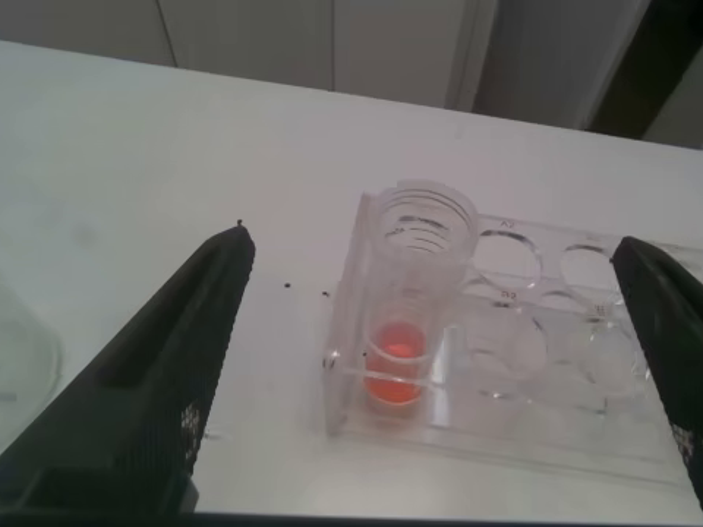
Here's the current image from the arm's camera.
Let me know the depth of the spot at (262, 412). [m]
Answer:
0.213m
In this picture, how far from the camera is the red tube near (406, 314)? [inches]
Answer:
6.8in
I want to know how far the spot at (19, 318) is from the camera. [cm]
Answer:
23.6cm
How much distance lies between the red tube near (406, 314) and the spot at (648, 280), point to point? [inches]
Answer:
3.4in
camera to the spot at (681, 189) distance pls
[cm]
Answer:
30.6cm
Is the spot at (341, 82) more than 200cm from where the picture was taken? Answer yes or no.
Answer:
no
